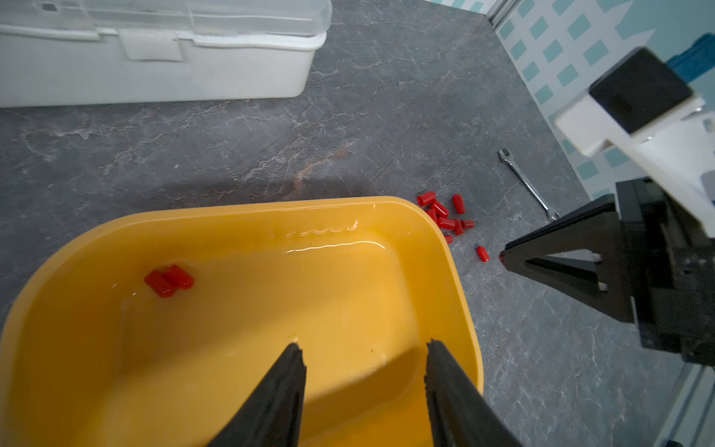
How close are the fingertips to the storage box at (90, 51), distance-wise? Reply in plain English. Around 23.9 cm, I'd say.
What's the distance between the gripper's fingertips and the small wrench at (505, 155)? Reply in plain English. 40.0 cm, roughly.
